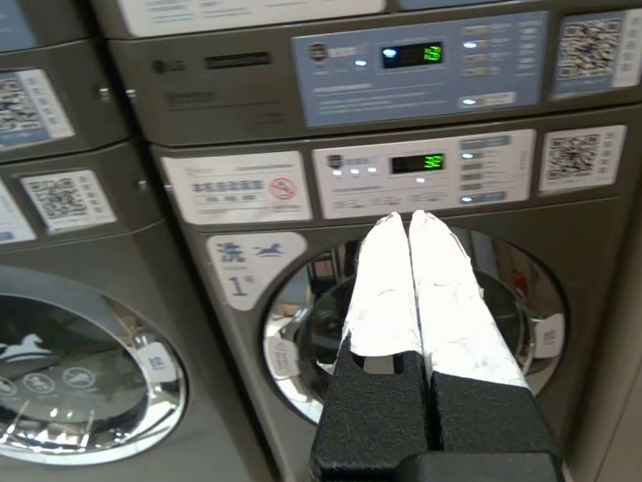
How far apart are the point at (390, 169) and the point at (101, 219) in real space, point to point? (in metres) distance from the point at (390, 169) to the point at (101, 219) is roughly 0.434 m
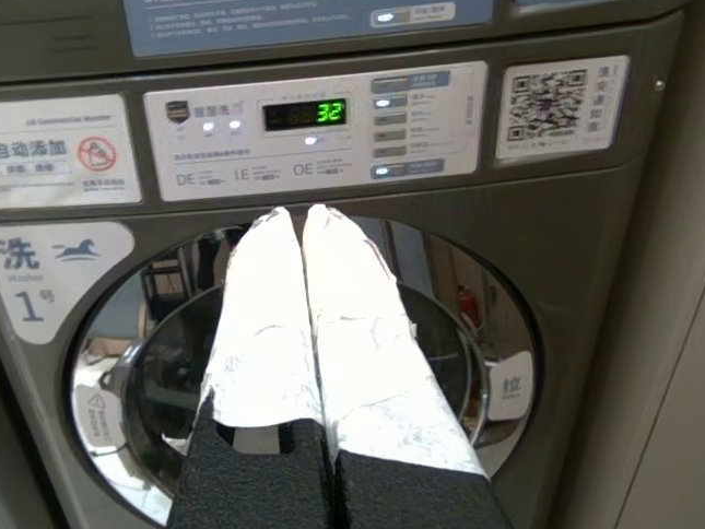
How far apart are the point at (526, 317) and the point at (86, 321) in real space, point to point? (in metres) distance from the point at (526, 317) to the point at (86, 321) is roughly 0.465 m
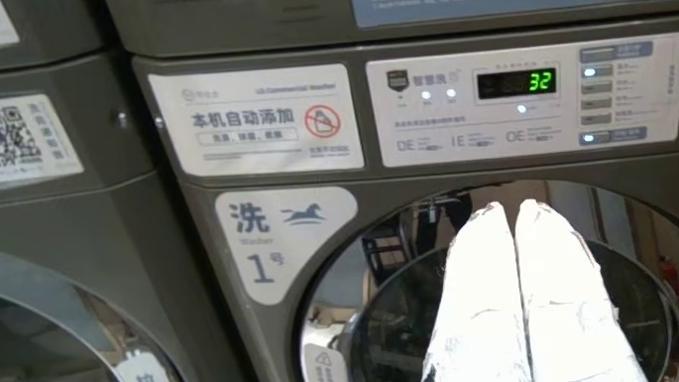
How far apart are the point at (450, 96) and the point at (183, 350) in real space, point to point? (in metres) distance from the point at (450, 96) to the point at (183, 350) is roughly 0.494 m
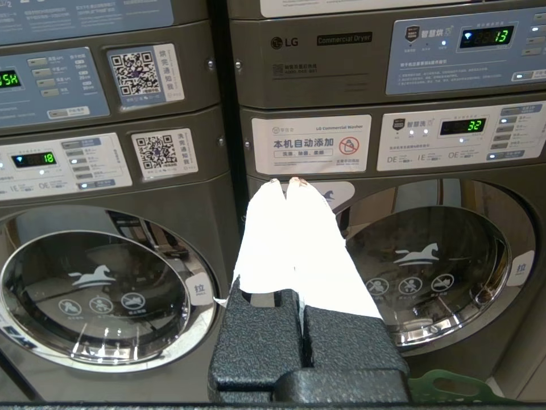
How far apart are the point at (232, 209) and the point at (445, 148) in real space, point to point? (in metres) distance from the point at (232, 209) to the point at (445, 148) is roughly 0.403 m
